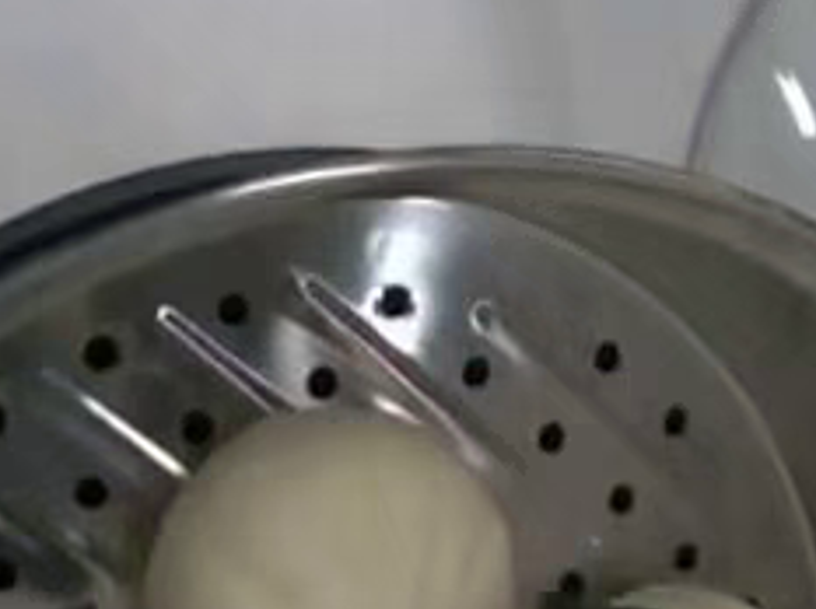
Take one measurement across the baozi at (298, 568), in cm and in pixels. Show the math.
Actual size ~ 7.8 cm
Endpoints: (148, 568), (513, 568)
Size in the image = 513 - 148 = 365 px
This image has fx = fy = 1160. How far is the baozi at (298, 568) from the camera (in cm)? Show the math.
Distance from the camera = focal length * actual size / size in the image = 1160 * 7.8 / 365 = 24.8 cm
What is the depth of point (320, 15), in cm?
38.4
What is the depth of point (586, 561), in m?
0.266
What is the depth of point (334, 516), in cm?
23.8
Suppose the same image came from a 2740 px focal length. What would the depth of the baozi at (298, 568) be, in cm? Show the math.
Distance from the camera = focal length * actual size / size in the image = 2740 * 7.8 / 365 = 58.6 cm
